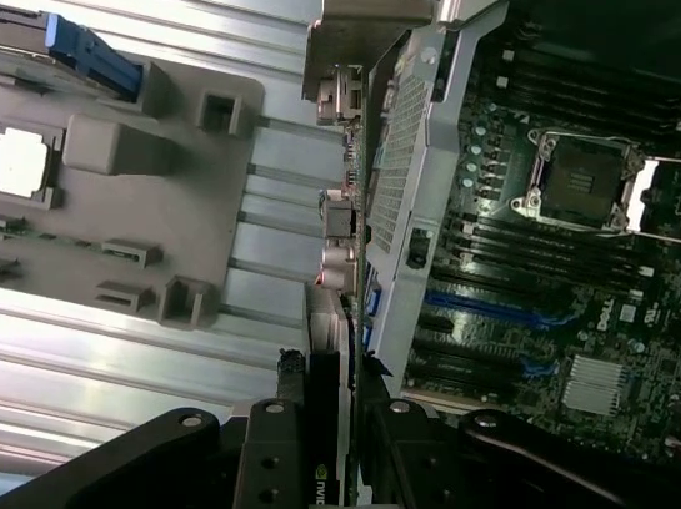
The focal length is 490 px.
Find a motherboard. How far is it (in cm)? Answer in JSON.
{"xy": [562, 321], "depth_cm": 39.2}
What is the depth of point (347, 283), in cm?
15.2
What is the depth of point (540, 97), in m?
0.382
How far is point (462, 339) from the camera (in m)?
0.399
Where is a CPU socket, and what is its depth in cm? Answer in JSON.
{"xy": [582, 180], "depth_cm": 38.7}
